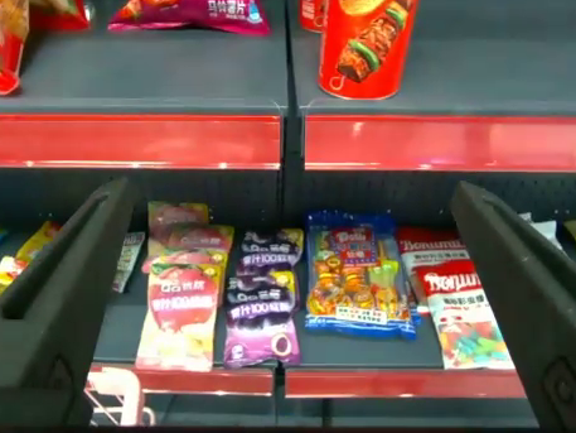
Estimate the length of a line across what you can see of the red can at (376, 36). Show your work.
Actual span ~ 6.2 cm
Edges: (322, 30), (409, 41)
Apparent span = sqrt((409 - 322)**2 + (41 - 30)**2) = 88 px
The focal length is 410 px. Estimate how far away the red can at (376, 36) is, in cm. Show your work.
Distance = focal length * actual span / apparent span = 410 * 6.2 / 88 = 28.9 cm
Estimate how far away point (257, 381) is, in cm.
58.0
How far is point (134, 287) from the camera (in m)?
0.683
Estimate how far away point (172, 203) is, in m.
0.760
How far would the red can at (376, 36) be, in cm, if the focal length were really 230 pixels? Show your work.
Distance = focal length * actual span / apparent span = 230 * 6.2 / 88 = 16.2 cm
